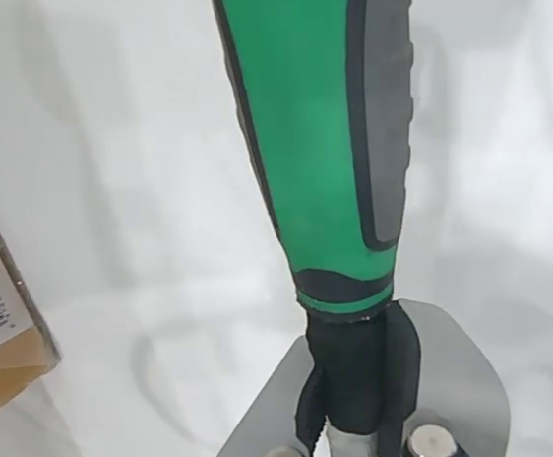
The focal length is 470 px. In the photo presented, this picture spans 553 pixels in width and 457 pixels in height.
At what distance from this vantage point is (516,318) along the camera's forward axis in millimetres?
132

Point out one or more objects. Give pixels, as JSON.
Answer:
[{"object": "green-handled ratchet wrench", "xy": [321, 43]}]

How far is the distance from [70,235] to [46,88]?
2.10 inches

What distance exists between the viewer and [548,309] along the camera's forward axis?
127 millimetres

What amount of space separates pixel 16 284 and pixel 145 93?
4.41 inches

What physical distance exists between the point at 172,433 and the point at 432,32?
0.647 feet

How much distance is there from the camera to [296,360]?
0.106m

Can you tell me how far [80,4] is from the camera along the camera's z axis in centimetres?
15.9

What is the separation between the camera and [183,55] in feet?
0.497

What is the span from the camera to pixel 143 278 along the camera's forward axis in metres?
0.192

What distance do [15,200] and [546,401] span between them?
0.206 metres

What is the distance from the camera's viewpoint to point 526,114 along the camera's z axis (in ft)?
0.378

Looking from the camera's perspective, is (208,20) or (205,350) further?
(205,350)

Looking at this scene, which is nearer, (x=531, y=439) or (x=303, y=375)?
(x=303, y=375)

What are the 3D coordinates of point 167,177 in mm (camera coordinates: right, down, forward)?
(-36, -14, 170)

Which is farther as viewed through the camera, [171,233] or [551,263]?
[171,233]

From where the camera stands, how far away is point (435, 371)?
86mm

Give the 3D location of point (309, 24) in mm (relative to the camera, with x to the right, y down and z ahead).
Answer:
(4, -26, 68)
